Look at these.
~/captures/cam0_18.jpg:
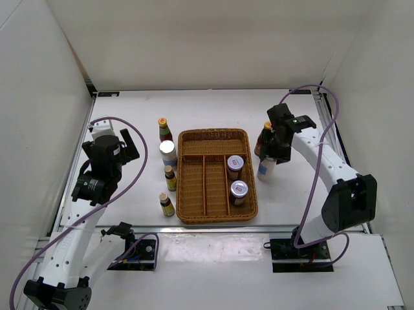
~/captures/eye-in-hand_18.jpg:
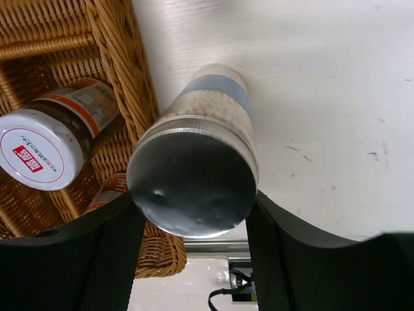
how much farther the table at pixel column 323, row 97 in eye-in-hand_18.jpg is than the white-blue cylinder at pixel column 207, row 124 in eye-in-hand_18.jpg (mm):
136
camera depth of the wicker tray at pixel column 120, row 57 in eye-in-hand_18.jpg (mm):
171
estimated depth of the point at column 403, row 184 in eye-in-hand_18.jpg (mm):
282
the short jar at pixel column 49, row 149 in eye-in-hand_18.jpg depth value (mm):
170
